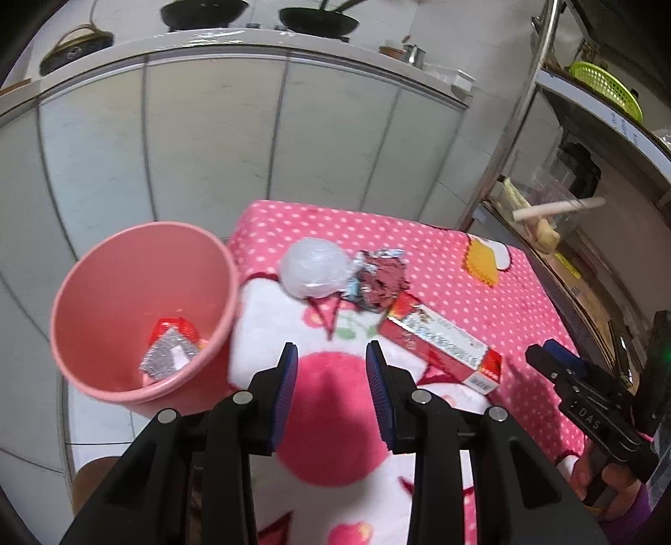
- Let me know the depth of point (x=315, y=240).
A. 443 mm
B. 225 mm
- B
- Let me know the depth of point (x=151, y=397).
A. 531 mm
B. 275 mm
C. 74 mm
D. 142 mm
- D
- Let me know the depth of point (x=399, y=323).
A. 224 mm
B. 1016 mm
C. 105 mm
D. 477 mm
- A
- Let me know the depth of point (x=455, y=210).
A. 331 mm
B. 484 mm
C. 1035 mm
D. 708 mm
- C
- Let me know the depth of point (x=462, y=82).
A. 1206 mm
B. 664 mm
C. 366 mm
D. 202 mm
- B
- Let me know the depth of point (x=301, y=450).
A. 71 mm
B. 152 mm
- B
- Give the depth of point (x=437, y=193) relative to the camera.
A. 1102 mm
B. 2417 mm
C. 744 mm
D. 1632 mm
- A
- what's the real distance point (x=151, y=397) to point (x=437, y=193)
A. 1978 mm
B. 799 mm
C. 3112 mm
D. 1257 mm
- D
